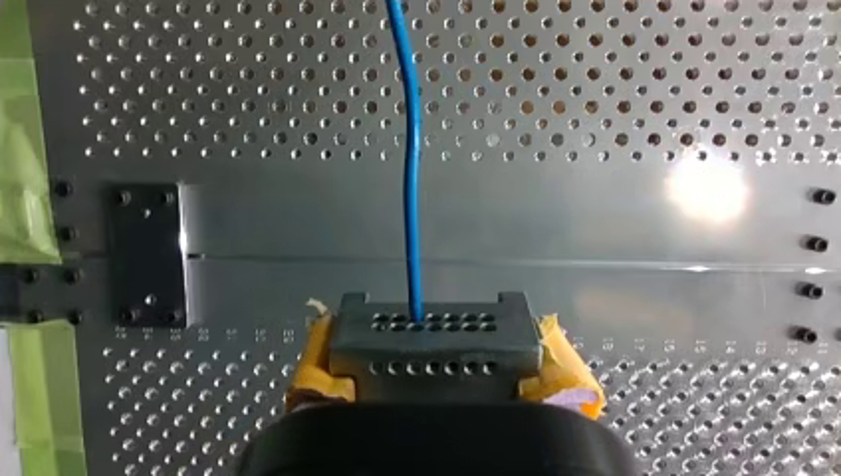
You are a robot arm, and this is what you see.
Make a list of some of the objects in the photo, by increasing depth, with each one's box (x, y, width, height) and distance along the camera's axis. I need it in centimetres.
black screw: [803, 236, 26, 16]; 38.3 cm
black screw: [795, 282, 28, 17]; 38.8 cm
black screw: [791, 327, 26, 18]; 39.2 cm
black screw: [54, 180, 19, 18]; 40.5 cm
black metal plate: [107, 184, 79, 143]; 40.9 cm
green tape: [0, 0, 61, 264]; 40.9 cm
black screw: [58, 226, 21, 16]; 41.2 cm
green tape: [8, 321, 79, 155]; 43.1 cm

